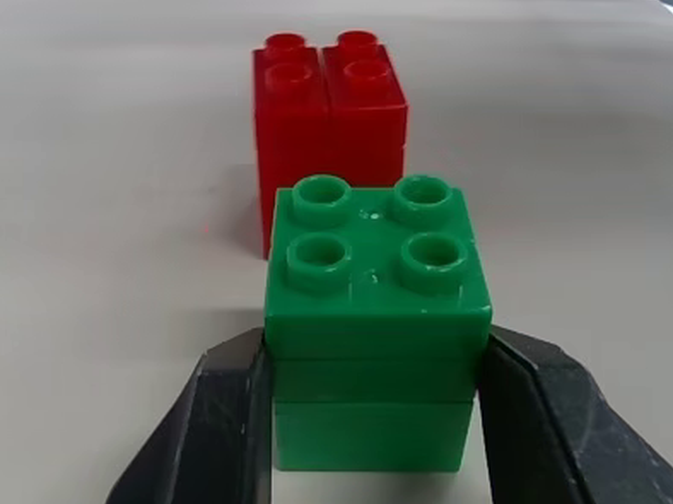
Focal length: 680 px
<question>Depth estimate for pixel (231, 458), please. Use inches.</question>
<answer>2.8 inches</answer>
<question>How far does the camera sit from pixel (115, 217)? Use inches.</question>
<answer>6.4 inches</answer>
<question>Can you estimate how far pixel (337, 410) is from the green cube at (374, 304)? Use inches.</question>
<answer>0.9 inches</answer>
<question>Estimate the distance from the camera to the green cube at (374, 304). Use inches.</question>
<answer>3.7 inches</answer>
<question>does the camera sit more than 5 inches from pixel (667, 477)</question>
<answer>no</answer>
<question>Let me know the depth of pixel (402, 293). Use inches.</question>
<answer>3.8 inches</answer>
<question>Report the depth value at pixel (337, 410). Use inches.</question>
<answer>4.2 inches</answer>
